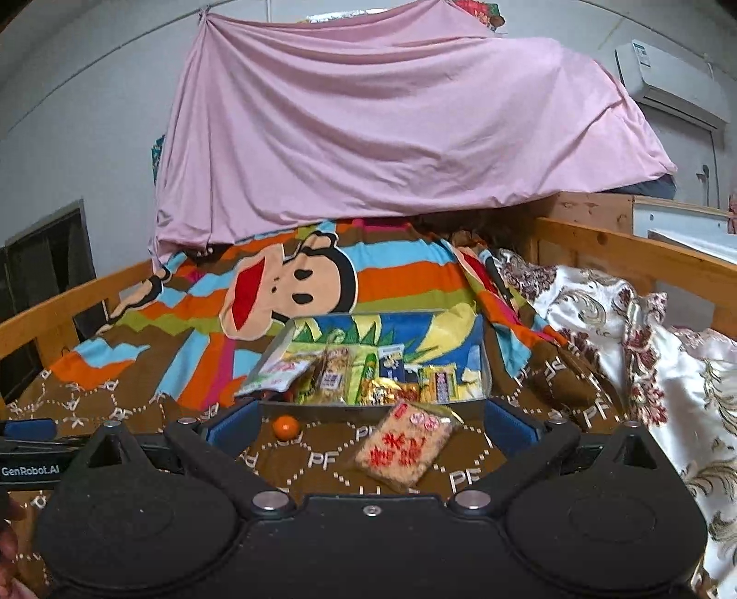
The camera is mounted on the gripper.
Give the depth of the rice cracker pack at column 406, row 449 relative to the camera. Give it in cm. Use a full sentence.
The camera is 33.5 cm from the rice cracker pack at column 406, row 449.
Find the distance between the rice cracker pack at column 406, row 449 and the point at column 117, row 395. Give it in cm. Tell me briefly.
Estimated: 42.7 cm.
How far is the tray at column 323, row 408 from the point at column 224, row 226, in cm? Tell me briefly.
About 78.0 cm, straight-line.
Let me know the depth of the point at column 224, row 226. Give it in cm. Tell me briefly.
Maybe 97.0 cm.
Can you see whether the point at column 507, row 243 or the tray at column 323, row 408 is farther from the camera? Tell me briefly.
My answer is the point at column 507, row 243.
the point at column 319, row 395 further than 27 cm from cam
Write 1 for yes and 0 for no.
1
